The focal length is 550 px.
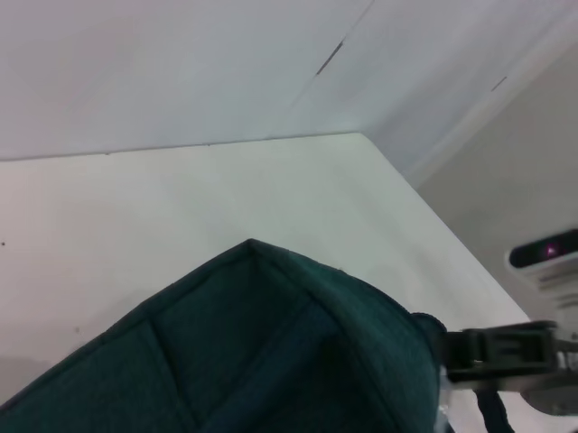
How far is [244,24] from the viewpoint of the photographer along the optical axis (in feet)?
1.446

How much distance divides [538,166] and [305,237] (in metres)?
1.017

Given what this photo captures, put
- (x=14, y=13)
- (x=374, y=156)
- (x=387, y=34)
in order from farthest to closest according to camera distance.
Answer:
1. (x=374, y=156)
2. (x=387, y=34)
3. (x=14, y=13)

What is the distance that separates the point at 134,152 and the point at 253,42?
0.484ft

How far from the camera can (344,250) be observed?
0.626 meters

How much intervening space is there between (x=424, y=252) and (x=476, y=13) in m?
0.322

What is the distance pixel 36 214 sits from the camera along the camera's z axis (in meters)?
0.398

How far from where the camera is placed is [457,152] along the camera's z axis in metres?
1.469

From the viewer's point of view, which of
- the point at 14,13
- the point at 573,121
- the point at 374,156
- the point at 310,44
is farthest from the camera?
the point at 573,121

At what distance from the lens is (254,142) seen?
65.2 cm

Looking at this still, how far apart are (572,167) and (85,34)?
1.306 meters

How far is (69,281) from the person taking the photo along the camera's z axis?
1.243 feet

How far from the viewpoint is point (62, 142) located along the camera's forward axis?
0.433m

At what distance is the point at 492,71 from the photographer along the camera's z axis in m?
1.031

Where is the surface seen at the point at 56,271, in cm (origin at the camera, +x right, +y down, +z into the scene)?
(-15.5, 3.6, 37.8)

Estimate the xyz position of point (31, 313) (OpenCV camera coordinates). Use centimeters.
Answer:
(-15.7, 5.9, 34.7)

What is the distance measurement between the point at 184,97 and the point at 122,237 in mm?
135

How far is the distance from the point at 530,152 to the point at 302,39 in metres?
1.065

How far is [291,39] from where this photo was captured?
502mm

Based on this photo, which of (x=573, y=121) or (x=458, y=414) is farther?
(x=573, y=121)

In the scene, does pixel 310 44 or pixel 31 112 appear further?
pixel 310 44

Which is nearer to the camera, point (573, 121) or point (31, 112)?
point (31, 112)

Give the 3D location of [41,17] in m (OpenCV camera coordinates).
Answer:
(-0.139, -0.117, 0.320)
